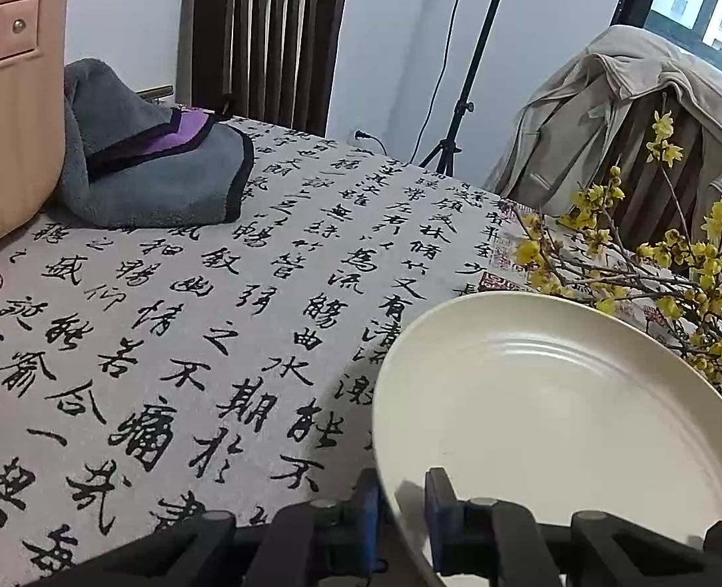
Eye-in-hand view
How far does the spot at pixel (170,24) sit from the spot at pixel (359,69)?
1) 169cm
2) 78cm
2

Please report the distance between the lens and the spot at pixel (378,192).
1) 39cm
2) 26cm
1

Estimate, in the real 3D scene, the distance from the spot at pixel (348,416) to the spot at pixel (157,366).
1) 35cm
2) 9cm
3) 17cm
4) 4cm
2

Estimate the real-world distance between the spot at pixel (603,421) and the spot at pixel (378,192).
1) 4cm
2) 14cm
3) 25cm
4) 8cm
3

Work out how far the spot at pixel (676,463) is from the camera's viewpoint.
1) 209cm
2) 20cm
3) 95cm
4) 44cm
2

